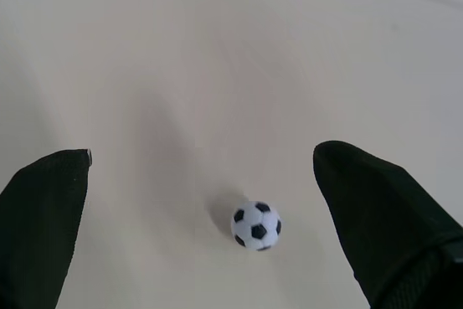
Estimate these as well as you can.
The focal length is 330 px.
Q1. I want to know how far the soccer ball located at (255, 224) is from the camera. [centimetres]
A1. 15.0 cm, roughly.

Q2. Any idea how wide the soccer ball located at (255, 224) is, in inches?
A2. My estimate is 0.9 in.

